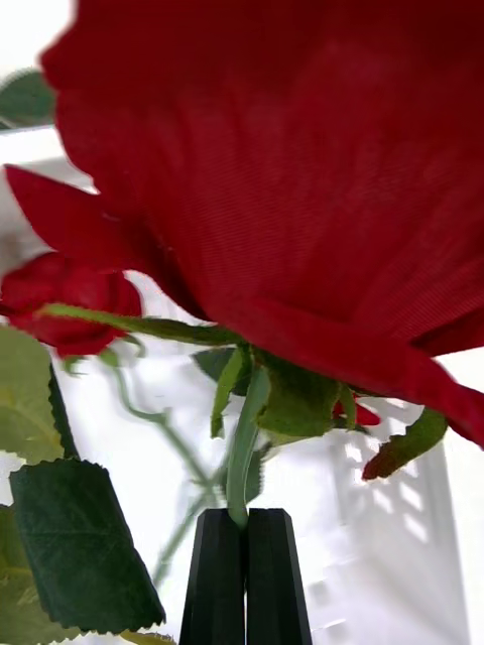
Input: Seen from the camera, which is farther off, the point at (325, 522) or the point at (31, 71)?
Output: point at (325, 522)
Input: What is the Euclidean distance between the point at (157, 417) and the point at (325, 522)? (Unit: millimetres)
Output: 168
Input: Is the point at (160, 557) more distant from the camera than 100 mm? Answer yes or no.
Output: Yes.
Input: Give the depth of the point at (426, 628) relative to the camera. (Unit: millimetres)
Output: 271
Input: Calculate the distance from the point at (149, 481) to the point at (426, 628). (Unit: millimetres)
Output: 220
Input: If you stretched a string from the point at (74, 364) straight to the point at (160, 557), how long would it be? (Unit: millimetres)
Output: 170
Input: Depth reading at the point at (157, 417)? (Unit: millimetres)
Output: 304
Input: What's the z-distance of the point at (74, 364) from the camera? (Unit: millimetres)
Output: 286
